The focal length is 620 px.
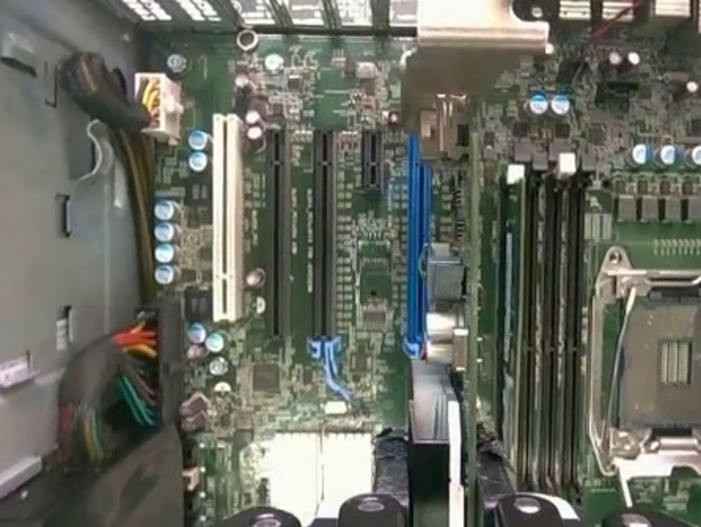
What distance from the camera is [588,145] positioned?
26.4 centimetres

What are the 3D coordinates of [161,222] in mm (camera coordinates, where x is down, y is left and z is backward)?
(-17, 80, -271)

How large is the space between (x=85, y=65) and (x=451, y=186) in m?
0.147

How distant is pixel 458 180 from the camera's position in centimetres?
26.8

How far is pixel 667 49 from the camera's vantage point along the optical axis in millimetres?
260

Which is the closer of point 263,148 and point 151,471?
point 151,471

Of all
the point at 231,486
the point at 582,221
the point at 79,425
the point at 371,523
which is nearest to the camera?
the point at 371,523

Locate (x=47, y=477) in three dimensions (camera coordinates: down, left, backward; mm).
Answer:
(65, 92, -195)

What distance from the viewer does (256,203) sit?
274 millimetres

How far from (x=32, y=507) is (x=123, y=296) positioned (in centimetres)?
10.4

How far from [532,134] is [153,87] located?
0.519 ft

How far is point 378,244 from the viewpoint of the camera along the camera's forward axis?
271mm

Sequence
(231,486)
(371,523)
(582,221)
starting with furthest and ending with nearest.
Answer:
(231,486) → (582,221) → (371,523)

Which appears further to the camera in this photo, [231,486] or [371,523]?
[231,486]

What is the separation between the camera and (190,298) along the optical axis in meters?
0.272

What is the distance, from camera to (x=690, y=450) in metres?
0.259

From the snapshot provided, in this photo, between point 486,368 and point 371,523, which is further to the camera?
point 486,368

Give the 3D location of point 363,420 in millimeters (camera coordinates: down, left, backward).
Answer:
(69, -6, -274)

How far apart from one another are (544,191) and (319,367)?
0.410 feet

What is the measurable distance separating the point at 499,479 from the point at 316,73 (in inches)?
7.81

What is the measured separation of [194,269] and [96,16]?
0.345 feet

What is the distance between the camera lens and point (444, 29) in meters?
0.110

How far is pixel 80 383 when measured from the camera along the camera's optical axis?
0.700 feet
